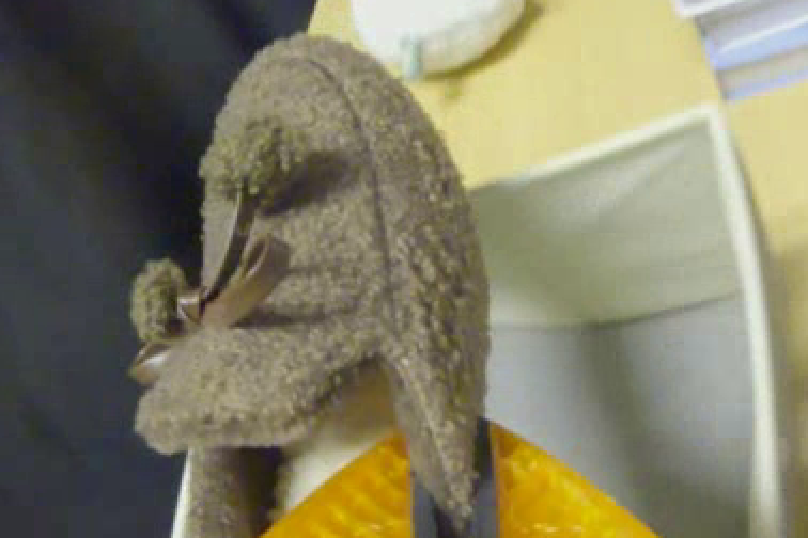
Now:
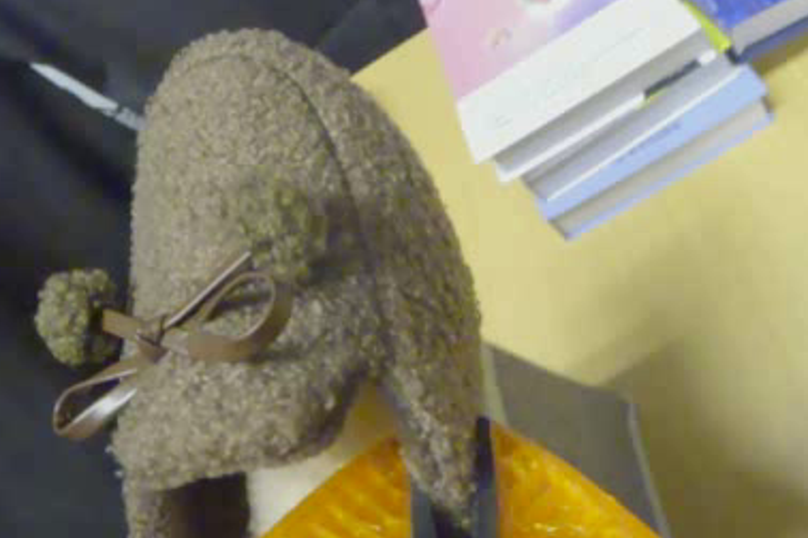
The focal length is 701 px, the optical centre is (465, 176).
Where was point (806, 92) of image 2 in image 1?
out of view
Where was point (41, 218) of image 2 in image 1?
out of view
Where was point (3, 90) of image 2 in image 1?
out of view
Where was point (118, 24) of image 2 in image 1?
out of view
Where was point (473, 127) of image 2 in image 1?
out of view
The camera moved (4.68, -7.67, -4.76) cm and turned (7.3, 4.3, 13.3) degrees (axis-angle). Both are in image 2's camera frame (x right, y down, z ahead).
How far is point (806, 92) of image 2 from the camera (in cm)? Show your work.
Same point in image 1: out of view, so can't triangulate
Depth by eye ~ 42.5 cm
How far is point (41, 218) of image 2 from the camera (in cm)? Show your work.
Same point in image 1: out of view, so can't triangulate
Depth by eye ~ 63.8 cm
